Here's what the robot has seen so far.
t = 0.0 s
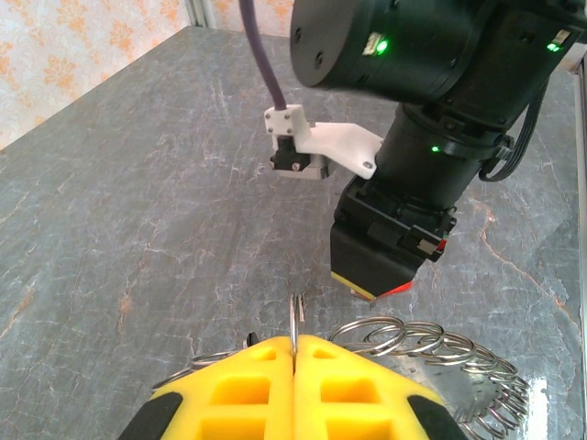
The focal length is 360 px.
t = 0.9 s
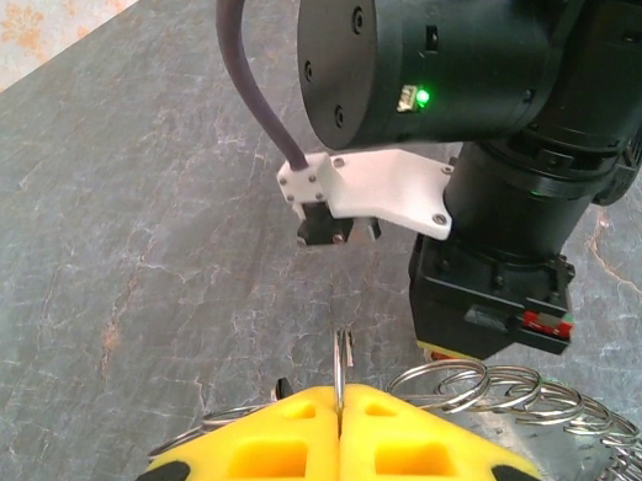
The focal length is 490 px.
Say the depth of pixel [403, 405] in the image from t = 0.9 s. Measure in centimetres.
8.2
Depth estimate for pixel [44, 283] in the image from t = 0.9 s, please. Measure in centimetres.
36.7
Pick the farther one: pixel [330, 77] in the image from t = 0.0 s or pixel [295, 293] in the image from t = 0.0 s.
pixel [295, 293] in the image from t = 0.0 s
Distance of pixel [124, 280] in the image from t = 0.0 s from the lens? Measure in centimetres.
34.4
